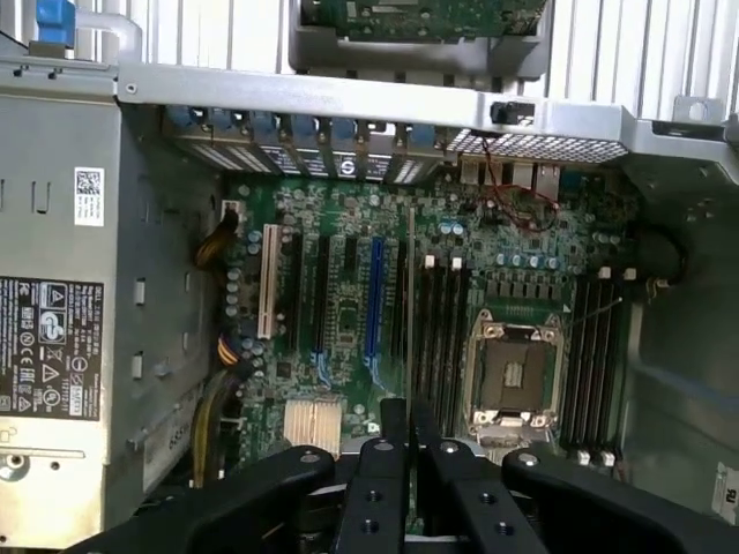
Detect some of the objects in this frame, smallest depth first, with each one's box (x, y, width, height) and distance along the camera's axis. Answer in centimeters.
black memory slot: [288, 234, 16, 117], 34.8 cm
green circuit board: [225, 169, 415, 293], 34.8 cm
black memory slot: [343, 237, 15, 37], 34.8 cm
black memory slot: [313, 235, 17, 117], 34.9 cm
blue expansion slot: [365, 238, 20, 126], 35.2 cm
black memory slot: [390, 241, 18, 117], 35.6 cm
beige heat sink: [283, 399, 59, 58], 35.7 cm
black memory slot: [413, 269, 19, 129], 35.8 cm
black memory slot: [418, 268, 21, 131], 35.9 cm
black memory slot: [445, 267, 26, 169], 35.9 cm
black memory slot: [584, 282, 31, 162], 35.9 cm
black memory slot: [425, 267, 21, 150], 36.1 cm
black memory slot: [432, 268, 28, 159], 36.2 cm
black memory slot: [596, 284, 30, 163], 36.3 cm
black memory slot: [438, 270, 24, 166], 36.3 cm
black memory slot: [574, 282, 28, 164], 36.5 cm
black memory slot: [560, 277, 30, 170], 36.8 cm

